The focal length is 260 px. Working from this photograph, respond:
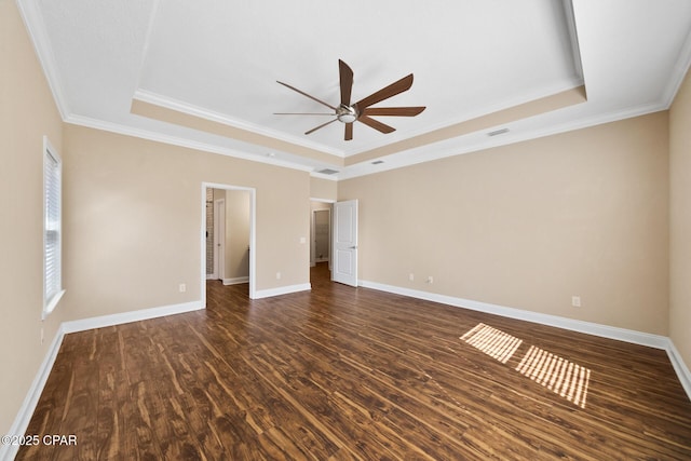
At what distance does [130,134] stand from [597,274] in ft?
21.4

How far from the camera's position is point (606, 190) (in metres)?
3.27

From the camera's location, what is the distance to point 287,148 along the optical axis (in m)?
4.68

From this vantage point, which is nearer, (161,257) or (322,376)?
(322,376)

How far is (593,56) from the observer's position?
2.21m

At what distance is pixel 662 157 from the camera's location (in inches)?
116

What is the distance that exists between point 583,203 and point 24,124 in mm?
5543

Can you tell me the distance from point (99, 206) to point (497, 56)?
5048 mm

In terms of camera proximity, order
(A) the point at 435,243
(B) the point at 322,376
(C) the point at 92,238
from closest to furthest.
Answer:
1. (B) the point at 322,376
2. (C) the point at 92,238
3. (A) the point at 435,243

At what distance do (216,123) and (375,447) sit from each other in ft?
13.8

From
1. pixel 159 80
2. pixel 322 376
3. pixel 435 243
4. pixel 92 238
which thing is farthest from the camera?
pixel 435 243

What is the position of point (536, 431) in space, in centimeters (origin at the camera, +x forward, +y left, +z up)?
(172, -125, -131)

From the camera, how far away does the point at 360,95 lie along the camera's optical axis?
128 inches

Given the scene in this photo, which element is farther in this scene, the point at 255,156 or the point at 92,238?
the point at 255,156

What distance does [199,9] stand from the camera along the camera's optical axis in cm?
201

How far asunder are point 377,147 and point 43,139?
14.2ft

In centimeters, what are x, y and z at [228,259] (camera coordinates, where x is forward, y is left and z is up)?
(625, 278, -69)

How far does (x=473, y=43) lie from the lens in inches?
94.7

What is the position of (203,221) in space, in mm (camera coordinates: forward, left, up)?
(4391, 2365, 144)

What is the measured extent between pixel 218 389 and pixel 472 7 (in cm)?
362

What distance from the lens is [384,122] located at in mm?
4105

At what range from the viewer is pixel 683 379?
2248 mm
